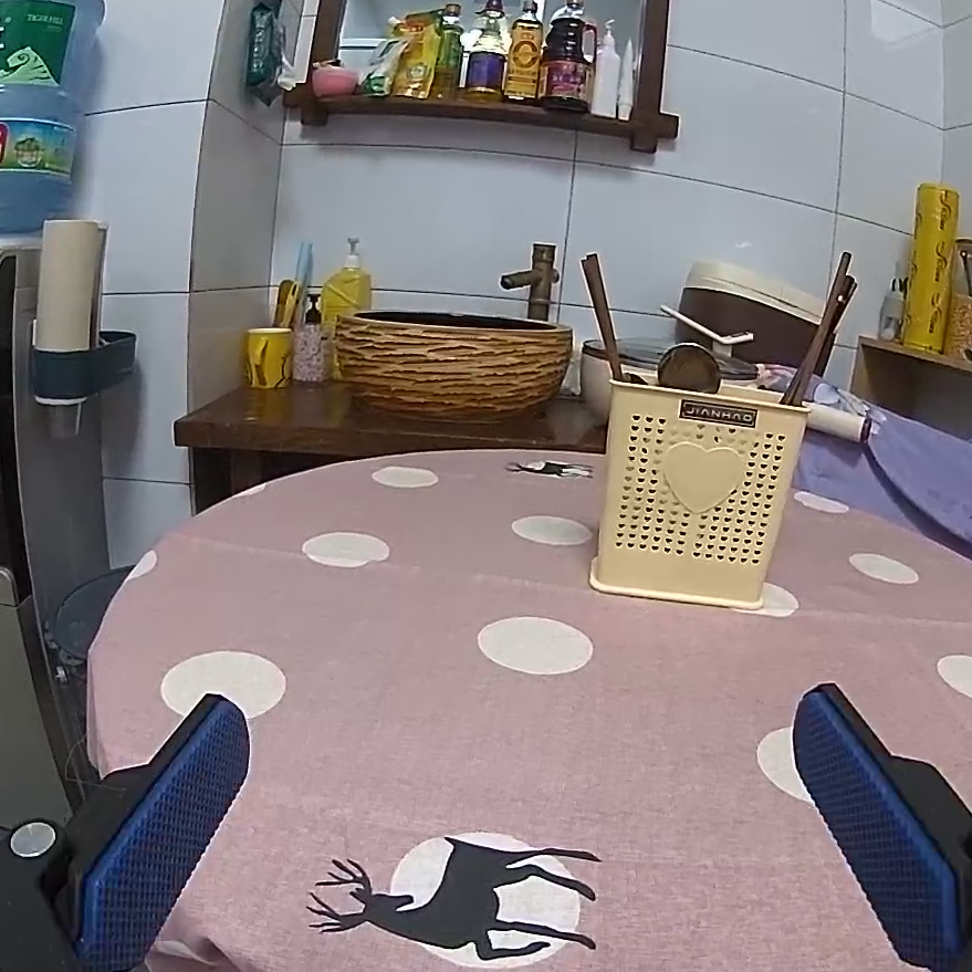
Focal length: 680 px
camera frame: the location of the woven basin located at column 411, row 362 relative to the cream perforated utensil holder located at column 700, row 471, as left/right, up/down, forward/back distances?
(A) left: 0.276 m; down: 0.171 m; forward: 0.465 m
(B) right: 0.276 m; down: 0.171 m; forward: 0.465 m
(C) right: 0.276 m; up: 0.171 m; forward: 0.465 m
(D) left: 0.276 m; up: 0.171 m; forward: 0.465 m
(D)
At a 0.1 m opening, is the cream perforated utensil holder located at column 700, row 471 too wide for the gripper fingers?
(A) No
(B) Yes
(B)
